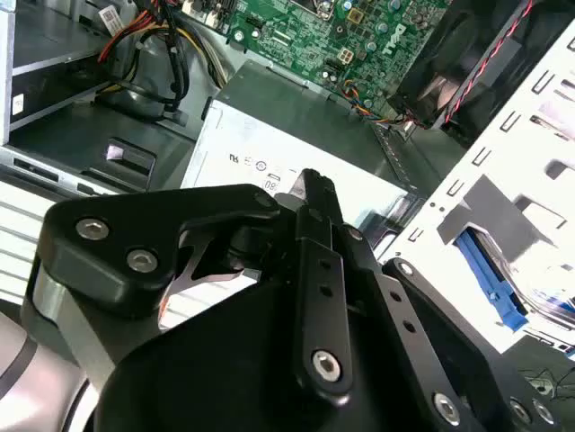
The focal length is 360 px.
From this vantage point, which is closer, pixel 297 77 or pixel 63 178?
pixel 63 178

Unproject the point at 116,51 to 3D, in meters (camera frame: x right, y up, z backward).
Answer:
(-0.151, 0.144, -0.313)

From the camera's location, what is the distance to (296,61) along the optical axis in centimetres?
31.8

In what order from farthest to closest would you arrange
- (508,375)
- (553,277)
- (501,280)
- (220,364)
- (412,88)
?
(553,277)
(501,280)
(412,88)
(508,375)
(220,364)

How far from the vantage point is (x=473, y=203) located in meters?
0.348

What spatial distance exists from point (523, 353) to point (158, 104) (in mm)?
2054

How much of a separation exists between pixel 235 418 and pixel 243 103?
190 mm

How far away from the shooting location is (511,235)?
28.3cm

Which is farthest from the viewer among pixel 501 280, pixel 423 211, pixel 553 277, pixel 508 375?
pixel 553 277

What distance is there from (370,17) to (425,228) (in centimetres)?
18.8

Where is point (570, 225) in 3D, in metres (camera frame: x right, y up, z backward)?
(0.334, -0.013, -0.413)

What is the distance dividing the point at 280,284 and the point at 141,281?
0.118 ft

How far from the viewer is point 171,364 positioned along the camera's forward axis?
60 mm

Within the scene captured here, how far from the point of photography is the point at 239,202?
107mm

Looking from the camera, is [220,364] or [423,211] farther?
[423,211]

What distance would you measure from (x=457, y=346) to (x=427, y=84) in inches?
7.95

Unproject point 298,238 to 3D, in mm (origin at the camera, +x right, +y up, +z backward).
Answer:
(3, -7, -102)

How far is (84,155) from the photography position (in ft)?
0.858

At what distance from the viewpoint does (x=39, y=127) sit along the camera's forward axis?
0.265 metres

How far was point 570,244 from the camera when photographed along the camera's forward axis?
431mm

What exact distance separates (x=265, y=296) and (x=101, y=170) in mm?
185

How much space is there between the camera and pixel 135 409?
5.1 cm

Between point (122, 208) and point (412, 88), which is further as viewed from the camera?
point (412, 88)
